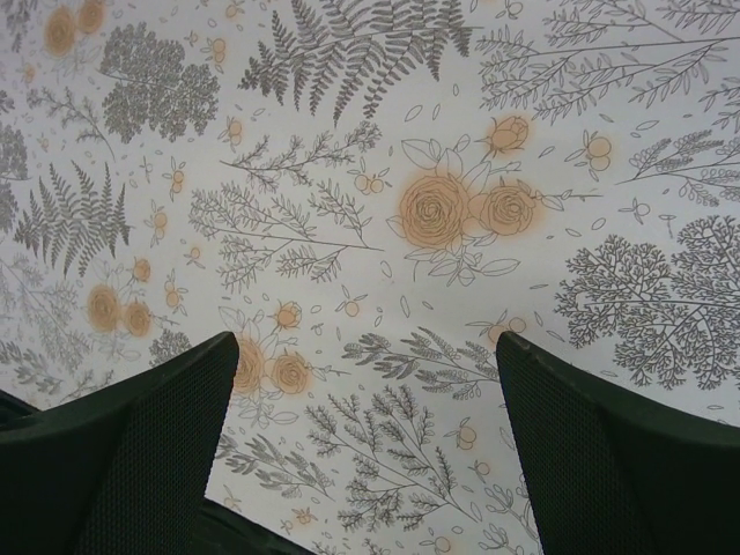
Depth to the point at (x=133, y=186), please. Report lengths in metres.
approximately 0.354 metres
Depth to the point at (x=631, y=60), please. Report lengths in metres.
approximately 0.214 metres
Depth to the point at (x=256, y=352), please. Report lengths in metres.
approximately 0.313 metres
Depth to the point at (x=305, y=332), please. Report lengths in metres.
approximately 0.295 metres
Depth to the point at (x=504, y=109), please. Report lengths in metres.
approximately 0.239 metres
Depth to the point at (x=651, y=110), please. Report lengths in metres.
approximately 0.212 metres
